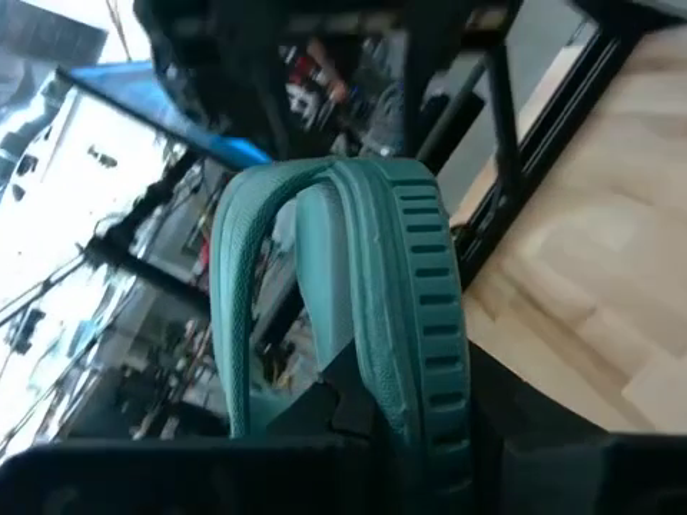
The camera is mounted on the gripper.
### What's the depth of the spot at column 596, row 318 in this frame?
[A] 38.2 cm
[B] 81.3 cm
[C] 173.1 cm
A

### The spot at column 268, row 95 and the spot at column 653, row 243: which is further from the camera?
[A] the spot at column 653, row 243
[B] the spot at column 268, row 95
A

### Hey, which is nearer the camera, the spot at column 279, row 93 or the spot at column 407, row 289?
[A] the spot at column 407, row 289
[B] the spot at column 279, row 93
A

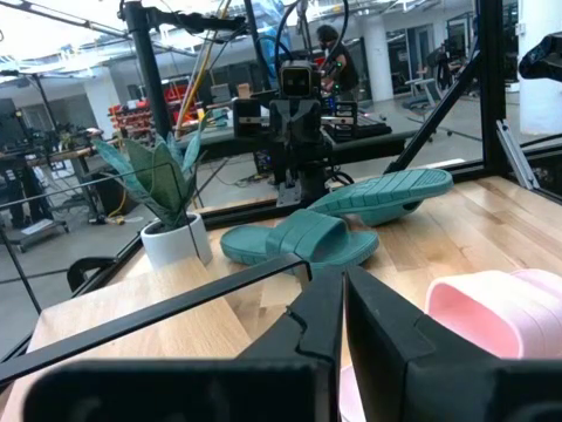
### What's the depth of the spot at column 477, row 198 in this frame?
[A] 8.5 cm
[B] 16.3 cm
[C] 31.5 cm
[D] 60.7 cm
D

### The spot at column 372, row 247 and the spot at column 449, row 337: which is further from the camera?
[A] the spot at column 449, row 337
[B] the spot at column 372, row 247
B

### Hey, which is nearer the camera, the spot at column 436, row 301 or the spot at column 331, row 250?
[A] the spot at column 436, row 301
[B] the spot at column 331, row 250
A

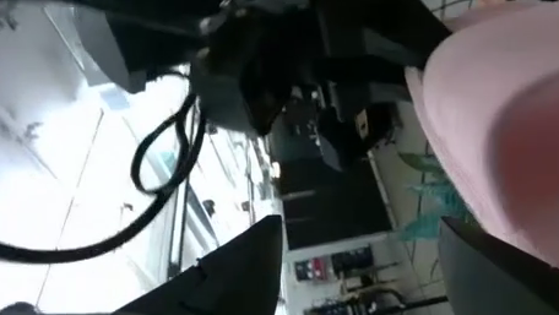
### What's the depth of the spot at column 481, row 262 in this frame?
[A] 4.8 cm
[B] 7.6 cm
B

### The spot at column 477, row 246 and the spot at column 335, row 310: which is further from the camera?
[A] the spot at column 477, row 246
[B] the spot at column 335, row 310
B

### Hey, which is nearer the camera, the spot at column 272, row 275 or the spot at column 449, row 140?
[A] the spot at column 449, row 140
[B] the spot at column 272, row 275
B

